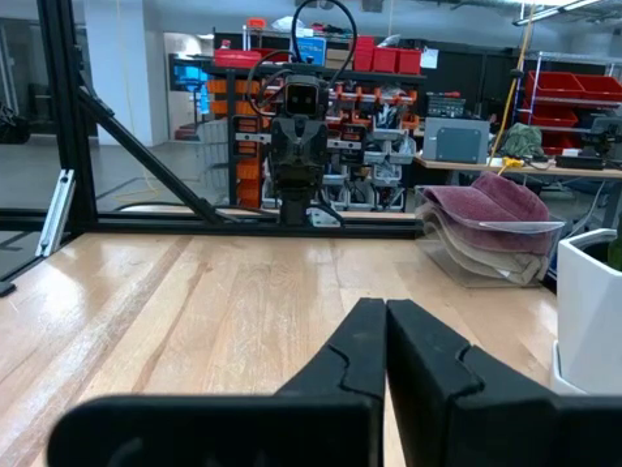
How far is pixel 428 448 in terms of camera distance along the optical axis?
0.068 m

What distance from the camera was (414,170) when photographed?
255.3cm

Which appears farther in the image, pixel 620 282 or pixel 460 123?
pixel 460 123

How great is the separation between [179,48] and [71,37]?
451.1cm

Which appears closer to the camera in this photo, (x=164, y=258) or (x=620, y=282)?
(x=620, y=282)

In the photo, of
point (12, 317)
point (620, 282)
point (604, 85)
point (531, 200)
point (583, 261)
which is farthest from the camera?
point (604, 85)

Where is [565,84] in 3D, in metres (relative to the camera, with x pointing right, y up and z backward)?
(2.857, 1.679, -4.508)

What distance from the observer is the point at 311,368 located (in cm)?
6.6

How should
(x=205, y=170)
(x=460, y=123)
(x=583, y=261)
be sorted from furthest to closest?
(x=205, y=170) → (x=460, y=123) → (x=583, y=261)

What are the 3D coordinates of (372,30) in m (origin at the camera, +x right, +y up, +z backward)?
(0.706, 2.309, -4.766)

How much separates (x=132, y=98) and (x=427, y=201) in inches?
193.91

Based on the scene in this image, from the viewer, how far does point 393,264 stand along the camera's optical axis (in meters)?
0.664

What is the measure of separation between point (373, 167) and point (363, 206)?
23.7cm

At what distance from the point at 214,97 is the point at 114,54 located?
8.586 ft

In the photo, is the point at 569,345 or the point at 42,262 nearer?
the point at 569,345

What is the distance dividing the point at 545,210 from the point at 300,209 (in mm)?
403

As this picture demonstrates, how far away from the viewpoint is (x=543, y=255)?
573mm

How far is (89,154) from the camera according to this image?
0.735m

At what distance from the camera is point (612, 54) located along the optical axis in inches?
180.29

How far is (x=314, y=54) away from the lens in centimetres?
242.4

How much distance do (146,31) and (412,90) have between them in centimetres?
353.8

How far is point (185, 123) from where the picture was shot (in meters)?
4.815

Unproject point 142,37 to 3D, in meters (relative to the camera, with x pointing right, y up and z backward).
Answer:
(-1.799, 2.113, -4.686)
